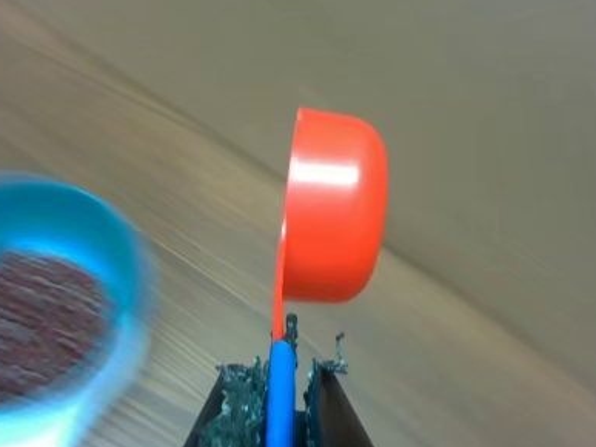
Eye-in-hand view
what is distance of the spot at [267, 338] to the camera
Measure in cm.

Roughly 45.5 cm

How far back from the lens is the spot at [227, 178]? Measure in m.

Roughly 0.561 m

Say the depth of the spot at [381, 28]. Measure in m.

Roughly 0.416 m

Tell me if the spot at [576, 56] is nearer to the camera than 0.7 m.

Yes

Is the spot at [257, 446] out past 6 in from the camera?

No

